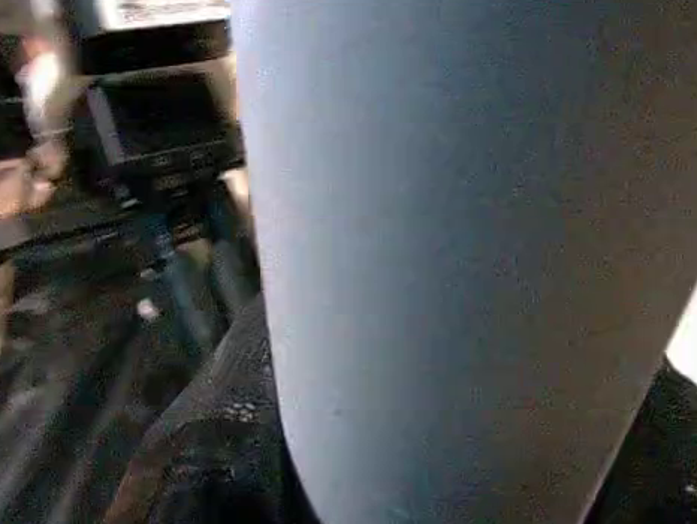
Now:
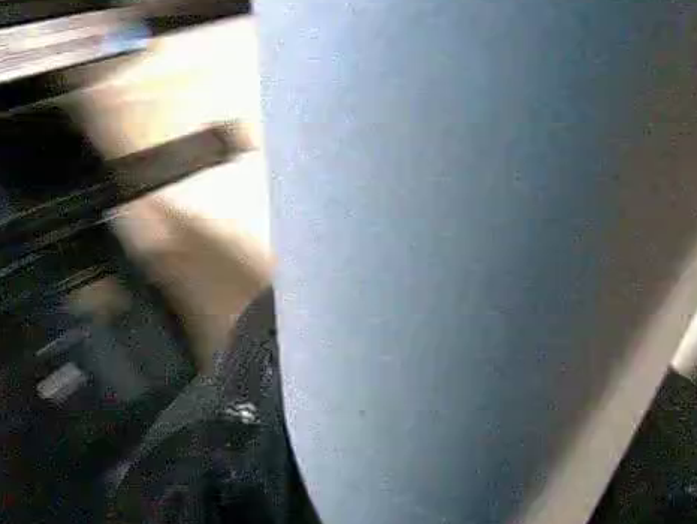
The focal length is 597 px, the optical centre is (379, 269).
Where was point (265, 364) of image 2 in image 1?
on the gripper
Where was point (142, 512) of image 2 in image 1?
on the gripper
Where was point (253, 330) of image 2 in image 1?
on the gripper
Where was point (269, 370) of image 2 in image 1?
on the gripper
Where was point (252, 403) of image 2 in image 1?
on the gripper
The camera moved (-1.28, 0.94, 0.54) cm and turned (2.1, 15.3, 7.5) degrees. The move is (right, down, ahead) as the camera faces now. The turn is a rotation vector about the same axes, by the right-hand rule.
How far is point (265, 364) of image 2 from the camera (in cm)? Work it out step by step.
In image 1: it moves with the camera, so can't triangulate
Depth ≈ 8.5 cm
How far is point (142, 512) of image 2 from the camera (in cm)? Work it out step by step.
In image 1: it moves with the camera, so can't triangulate
Depth ≈ 6.4 cm
